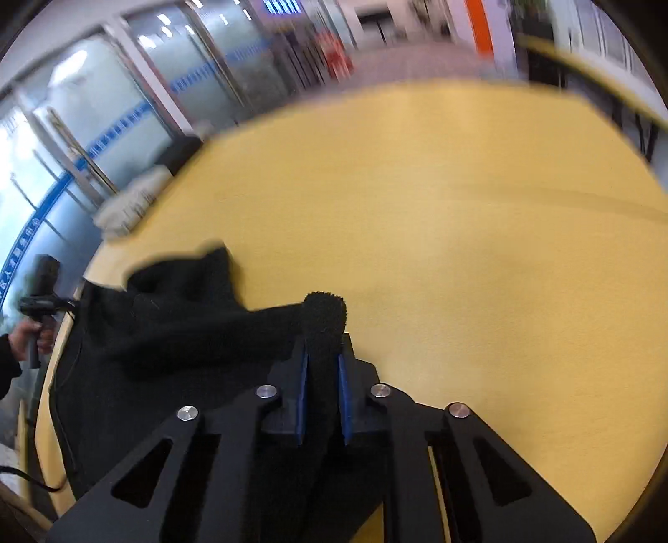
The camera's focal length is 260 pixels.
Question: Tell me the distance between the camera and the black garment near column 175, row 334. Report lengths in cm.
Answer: 18.3

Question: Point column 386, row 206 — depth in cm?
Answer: 24.9

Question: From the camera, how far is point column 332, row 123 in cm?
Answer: 42.2

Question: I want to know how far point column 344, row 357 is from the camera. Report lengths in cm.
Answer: 10.3

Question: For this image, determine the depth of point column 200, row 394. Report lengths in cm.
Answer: 17.4

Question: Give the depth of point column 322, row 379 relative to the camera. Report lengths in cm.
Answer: 10.2

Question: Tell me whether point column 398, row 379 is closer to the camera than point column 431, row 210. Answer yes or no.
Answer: Yes

